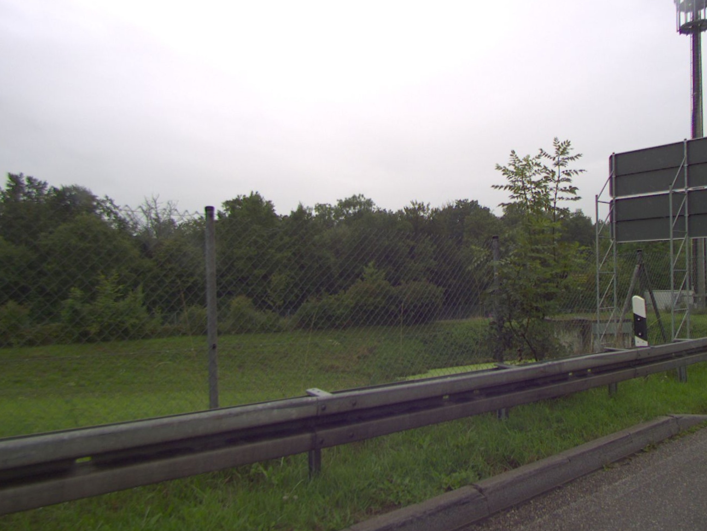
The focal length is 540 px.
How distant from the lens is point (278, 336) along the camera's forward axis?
147 ft

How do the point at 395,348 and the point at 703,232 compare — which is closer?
the point at 703,232

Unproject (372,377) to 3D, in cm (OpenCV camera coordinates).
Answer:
(128, 721, 3610)

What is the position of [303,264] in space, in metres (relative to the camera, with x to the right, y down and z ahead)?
(-5.95, -0.06, 65.96)

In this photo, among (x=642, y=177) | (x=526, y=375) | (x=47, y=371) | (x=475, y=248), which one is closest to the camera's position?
(x=475, y=248)

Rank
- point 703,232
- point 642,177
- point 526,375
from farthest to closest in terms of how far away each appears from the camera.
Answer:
point 526,375 → point 642,177 → point 703,232

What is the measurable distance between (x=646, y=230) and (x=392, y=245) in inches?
2252

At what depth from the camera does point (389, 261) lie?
75111 millimetres

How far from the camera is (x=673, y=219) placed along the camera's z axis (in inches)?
567

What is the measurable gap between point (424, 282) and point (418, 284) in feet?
2.79

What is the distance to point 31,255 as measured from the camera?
54.1m

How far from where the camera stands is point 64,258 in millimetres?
53825

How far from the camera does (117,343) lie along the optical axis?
127 feet

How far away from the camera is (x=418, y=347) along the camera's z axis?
48332 millimetres

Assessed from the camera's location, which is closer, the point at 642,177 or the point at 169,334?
the point at 642,177

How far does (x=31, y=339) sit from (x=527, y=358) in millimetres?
40218

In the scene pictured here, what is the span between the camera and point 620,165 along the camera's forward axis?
51.2ft

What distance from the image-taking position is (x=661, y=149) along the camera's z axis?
1461cm

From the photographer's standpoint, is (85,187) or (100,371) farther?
(85,187)

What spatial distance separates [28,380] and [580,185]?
35679 mm

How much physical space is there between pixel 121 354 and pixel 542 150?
3712 centimetres

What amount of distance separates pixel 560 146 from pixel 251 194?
6183cm

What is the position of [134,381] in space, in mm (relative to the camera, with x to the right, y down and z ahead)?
(-13551, 7007, 35100)
